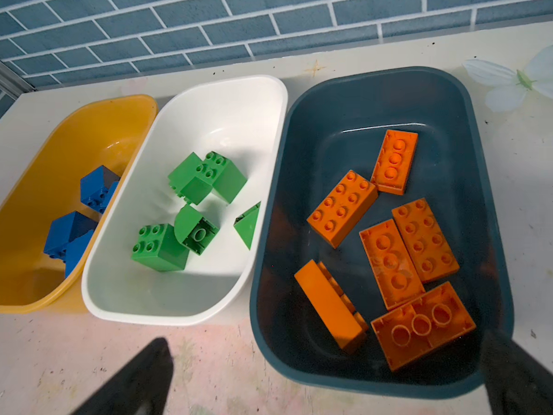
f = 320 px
Question: Loading items starting from the right side of the image, is the orange brick at column 432, row 321 loaded before or after the green brick at column 158, row 251?
Answer: before

Question: From the camera's view, which side of the orange brick at column 432, row 321 faces away from the green brick at column 158, row 251, right or left, so a sideways reach there won't hit the green brick at column 158, row 251?
Answer: right

